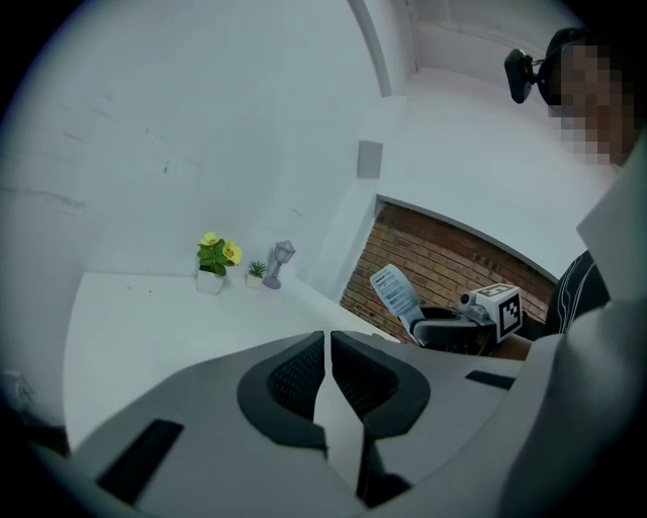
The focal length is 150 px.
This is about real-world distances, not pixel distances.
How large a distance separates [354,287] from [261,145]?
3.099 ft

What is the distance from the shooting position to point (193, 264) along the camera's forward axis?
34.6 centimetres

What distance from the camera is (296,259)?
74.3 centimetres

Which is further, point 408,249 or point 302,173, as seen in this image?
point 408,249

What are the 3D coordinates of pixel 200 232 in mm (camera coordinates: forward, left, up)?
(334, 325, 69)

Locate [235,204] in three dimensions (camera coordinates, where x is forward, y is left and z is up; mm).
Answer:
(385, 254, 153)

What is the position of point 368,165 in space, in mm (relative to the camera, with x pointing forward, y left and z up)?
(798, -259, 548)

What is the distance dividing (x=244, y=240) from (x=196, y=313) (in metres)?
0.268

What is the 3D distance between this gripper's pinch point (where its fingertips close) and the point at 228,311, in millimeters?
331

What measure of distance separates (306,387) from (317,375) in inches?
0.56

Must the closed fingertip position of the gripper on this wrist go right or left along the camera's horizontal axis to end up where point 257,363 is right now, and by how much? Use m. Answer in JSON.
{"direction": "left", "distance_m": 0.039}

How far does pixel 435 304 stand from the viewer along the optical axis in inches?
31.30

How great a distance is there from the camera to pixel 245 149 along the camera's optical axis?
330 mm

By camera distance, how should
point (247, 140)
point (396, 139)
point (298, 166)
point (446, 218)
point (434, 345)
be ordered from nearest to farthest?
point (434, 345) < point (247, 140) < point (298, 166) < point (446, 218) < point (396, 139)

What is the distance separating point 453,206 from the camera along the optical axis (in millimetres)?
678

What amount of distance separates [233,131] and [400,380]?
1.646 feet

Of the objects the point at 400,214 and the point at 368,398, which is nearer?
the point at 368,398

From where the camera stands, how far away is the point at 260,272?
1.615 feet

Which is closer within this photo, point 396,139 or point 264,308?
point 264,308

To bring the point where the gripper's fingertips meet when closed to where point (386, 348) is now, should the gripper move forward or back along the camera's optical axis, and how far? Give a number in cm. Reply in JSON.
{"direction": "back", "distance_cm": 3.7}

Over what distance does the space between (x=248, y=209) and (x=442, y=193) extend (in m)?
0.974

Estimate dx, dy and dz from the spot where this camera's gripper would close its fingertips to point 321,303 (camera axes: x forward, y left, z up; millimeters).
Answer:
(526, 18, -137)

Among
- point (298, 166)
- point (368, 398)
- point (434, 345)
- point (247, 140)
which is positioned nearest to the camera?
point (368, 398)

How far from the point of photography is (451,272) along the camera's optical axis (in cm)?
77.1

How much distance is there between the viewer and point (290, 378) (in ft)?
0.211

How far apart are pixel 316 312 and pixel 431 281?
0.742 meters

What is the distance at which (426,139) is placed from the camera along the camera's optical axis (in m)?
0.738
